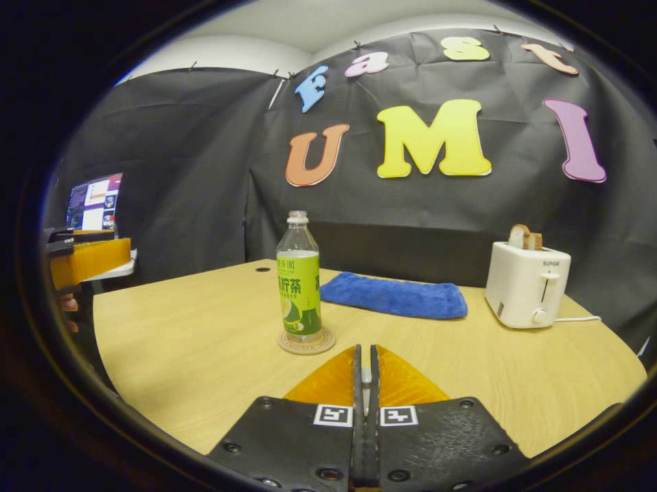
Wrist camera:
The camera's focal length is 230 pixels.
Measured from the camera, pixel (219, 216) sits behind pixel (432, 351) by 75 centimeters.
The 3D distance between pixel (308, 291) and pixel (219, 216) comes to 93 centimeters.
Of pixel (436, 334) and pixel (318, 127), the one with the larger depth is pixel (318, 127).
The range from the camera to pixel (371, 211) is 68 centimeters.
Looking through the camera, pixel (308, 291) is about 28 centimeters away.
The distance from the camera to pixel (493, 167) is 43 centimeters.
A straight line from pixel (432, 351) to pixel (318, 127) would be 100 centimeters long.
